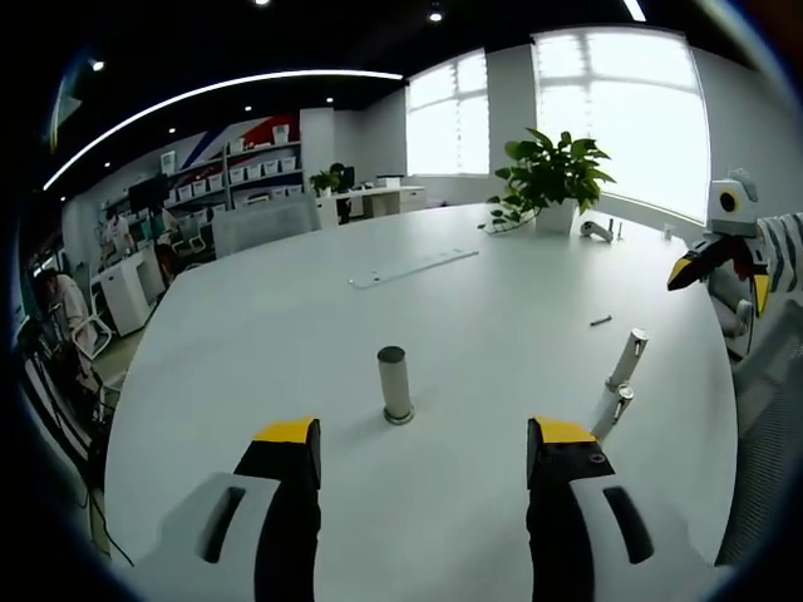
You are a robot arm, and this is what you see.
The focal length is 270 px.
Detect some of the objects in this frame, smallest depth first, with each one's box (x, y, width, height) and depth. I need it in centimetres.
silver metal cylinder: [591, 384, 43, 57]; 13.9 cm
silver metal cylinder: [606, 329, 43, 62]; 17.7 cm
silver metal cylinder: [378, 346, 36, 79]; 19.4 cm
green potted plant: [488, 128, 127, 107]; 68.5 cm
gray office chair: [212, 194, 109, 64]; 78.3 cm
green potted plant: [310, 171, 30, 26]; 282.3 cm
white desk: [316, 186, 108, 42]; 334.7 cm
white storage bin: [230, 168, 15, 15]; 348.2 cm
white storage bin: [272, 124, 17, 20]; 363.2 cm
white storage bin: [262, 159, 17, 17]; 380.8 cm

